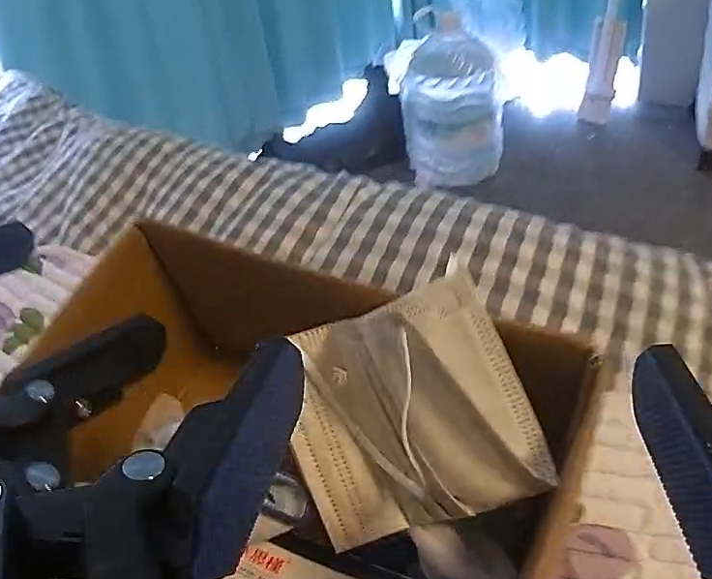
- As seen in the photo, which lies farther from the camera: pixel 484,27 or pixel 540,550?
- pixel 484,27
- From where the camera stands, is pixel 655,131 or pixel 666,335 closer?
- pixel 666,335
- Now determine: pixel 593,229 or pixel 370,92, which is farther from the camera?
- pixel 370,92
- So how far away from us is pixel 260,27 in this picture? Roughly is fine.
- 5 ft
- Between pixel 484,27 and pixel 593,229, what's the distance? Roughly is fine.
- 2 ft
